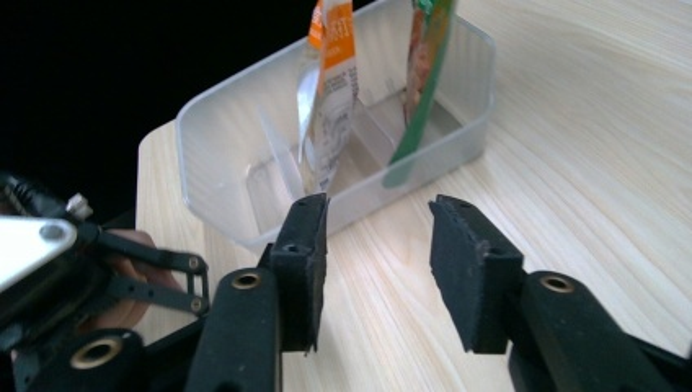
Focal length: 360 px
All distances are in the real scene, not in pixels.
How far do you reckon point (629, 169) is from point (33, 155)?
123.1 cm

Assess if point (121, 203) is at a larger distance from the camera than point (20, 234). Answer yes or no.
yes

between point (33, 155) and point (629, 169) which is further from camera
point (33, 155)

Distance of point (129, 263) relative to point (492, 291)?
19.2 cm

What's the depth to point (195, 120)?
31.2 cm

